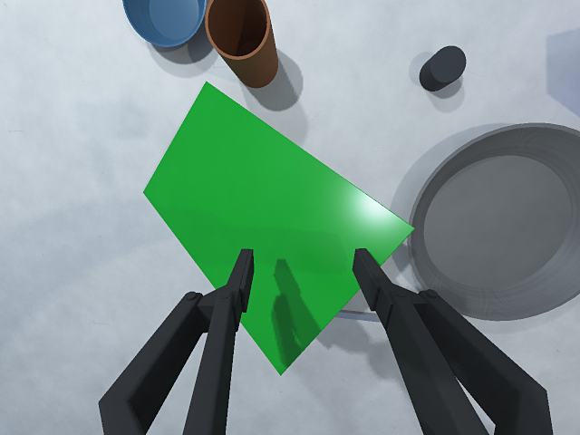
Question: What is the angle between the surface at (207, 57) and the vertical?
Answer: About 90°

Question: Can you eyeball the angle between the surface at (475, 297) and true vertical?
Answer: About 48°

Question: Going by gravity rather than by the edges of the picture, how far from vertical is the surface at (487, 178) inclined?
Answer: About 90°

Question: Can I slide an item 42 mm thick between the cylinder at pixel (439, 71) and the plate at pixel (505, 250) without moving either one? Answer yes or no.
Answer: Yes

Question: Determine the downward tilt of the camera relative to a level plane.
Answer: About 78°

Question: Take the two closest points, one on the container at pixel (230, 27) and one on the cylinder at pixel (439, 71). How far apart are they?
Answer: About 153 mm

